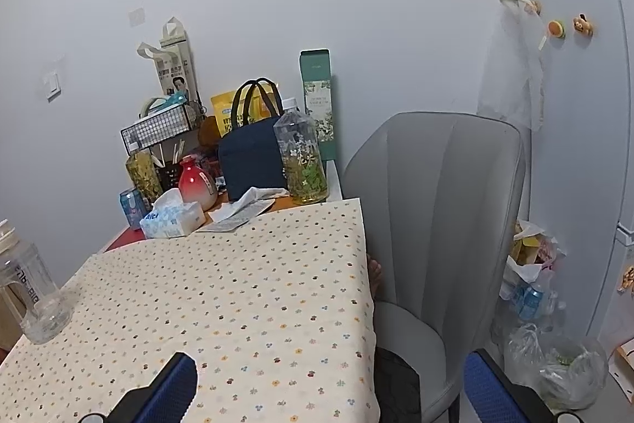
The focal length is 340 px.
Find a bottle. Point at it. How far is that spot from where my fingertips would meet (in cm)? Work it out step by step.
Where the fingertips would meet: pixel (331, 349), depth ≈ 12.9 cm
Bottle: pixel (296, 128), depth ≈ 65.9 cm
Ahead = object depth - fingertip depth = 65.9 - 12.9 = 53.0 cm
Right of the fingertips ≈ -6.7 cm
Down from the fingertips ≈ -29.9 cm
Distance = sqrt(ahead^2 + right^2 + down^2) = sqrt(53.0^2 + (-6.7)^2 + (-29.9)^2) = 61.2 cm
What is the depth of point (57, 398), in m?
0.327
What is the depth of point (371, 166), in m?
0.776
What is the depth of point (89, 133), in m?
1.025
